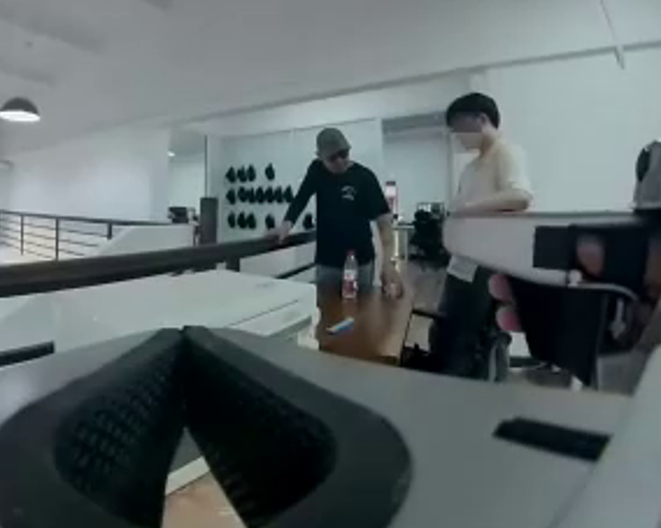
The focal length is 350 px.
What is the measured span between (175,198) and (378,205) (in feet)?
13.619

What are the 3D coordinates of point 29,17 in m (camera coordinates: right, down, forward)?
(-3.332, -2.786, 2.314)

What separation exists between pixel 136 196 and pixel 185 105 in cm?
142.4

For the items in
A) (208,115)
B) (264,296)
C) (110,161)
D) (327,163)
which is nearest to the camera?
(264,296)

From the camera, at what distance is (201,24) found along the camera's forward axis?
3.017 metres

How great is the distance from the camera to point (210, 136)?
4.991 meters

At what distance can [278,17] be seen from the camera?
9.155 feet

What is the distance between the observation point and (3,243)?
168.16 inches

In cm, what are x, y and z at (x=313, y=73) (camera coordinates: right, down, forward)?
(-5.4, -159.7, 279.6)

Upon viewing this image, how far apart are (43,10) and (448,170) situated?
6.161 m

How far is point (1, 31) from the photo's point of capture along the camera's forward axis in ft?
7.531

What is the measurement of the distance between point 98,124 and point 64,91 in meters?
1.265

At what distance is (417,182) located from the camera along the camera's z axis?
5729 millimetres

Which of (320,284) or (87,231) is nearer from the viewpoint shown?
(320,284)

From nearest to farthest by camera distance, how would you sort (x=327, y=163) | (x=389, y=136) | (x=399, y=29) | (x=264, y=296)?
(x=264, y=296) → (x=327, y=163) → (x=399, y=29) → (x=389, y=136)

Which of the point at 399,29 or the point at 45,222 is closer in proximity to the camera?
the point at 399,29

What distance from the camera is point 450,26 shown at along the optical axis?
2439 mm

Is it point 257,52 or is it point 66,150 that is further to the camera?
point 66,150

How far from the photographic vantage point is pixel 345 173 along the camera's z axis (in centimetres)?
212.5

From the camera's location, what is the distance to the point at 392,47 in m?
2.586

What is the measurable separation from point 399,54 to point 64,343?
9.569ft

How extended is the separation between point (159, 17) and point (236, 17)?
1.203 m

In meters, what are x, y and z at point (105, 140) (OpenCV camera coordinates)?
(-2.932, -1.560, 3.827)
